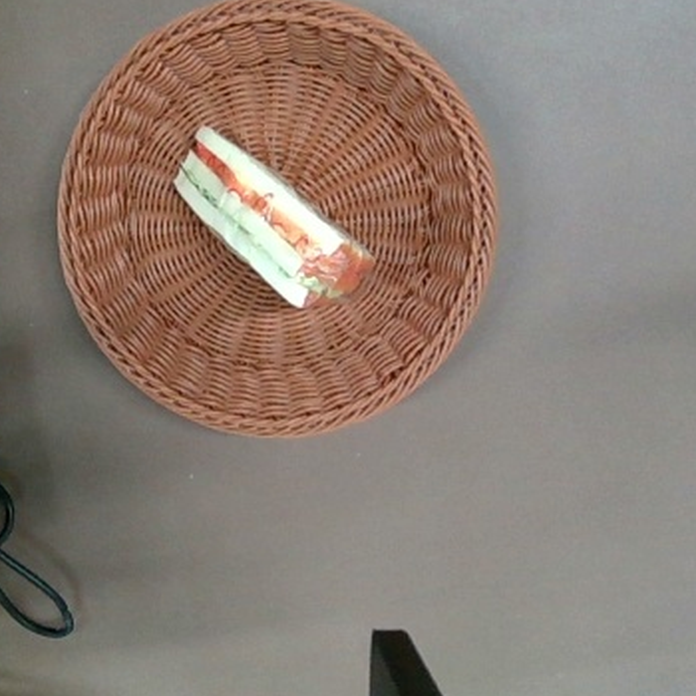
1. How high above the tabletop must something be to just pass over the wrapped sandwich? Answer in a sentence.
Measured up from the tabletop, the highest point of the wrapped sandwich is at 130 mm.
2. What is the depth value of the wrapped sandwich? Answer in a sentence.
Seen from the camera, the wrapped sandwich lies at a depth of 450 mm.
